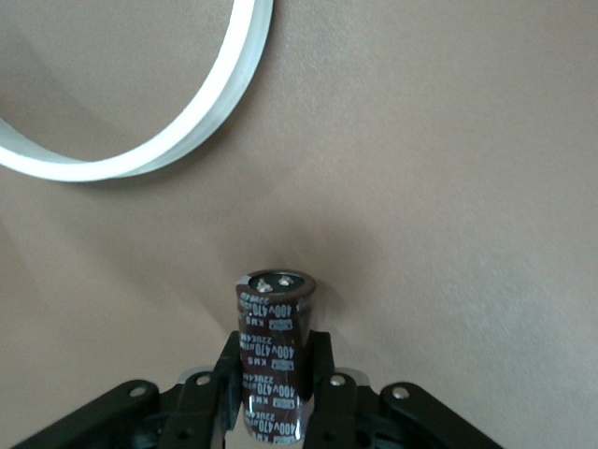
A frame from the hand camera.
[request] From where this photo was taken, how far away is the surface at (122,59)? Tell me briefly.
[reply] The z-distance from the camera to the surface at (122,59) is 6.2 in.
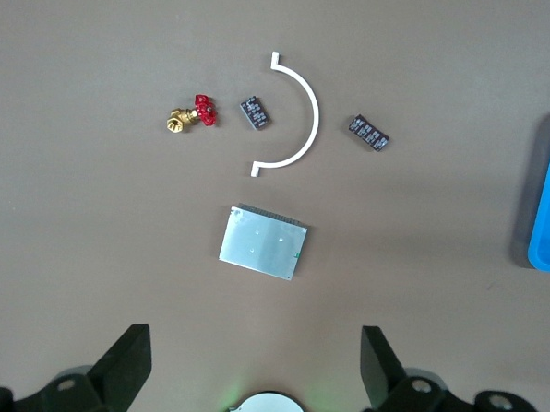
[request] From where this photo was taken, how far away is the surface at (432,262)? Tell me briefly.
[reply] The z-distance from the camera to the surface at (432,262) is 24.6 in.
